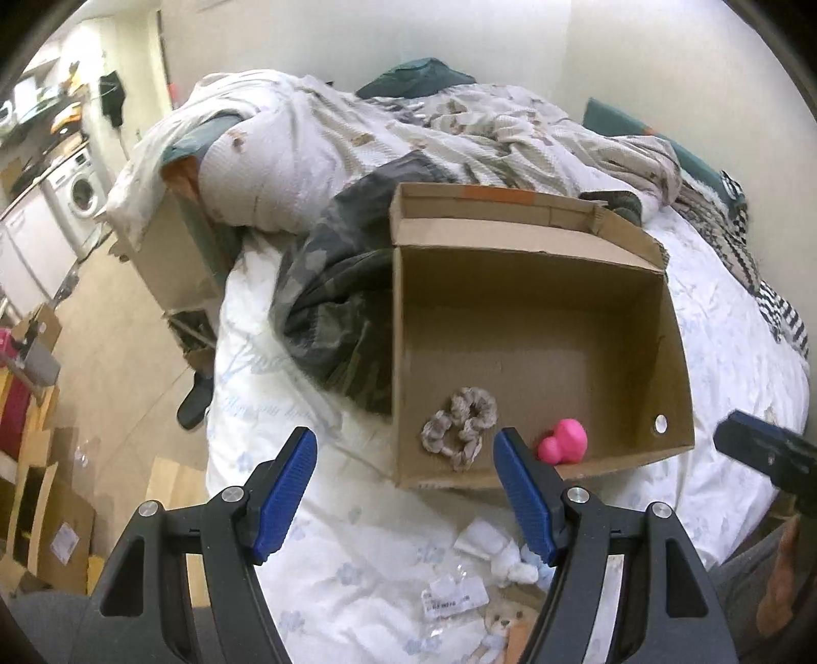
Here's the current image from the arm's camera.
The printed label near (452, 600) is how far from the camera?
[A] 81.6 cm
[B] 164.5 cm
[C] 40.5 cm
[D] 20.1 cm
D

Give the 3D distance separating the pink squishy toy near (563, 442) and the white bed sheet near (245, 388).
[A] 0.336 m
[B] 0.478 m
A

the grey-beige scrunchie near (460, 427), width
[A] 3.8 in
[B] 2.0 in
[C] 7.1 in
B

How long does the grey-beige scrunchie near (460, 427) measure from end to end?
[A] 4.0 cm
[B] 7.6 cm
B

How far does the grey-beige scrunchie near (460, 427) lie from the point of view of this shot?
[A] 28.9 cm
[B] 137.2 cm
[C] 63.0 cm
A

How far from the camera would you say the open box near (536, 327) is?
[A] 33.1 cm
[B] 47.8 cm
A

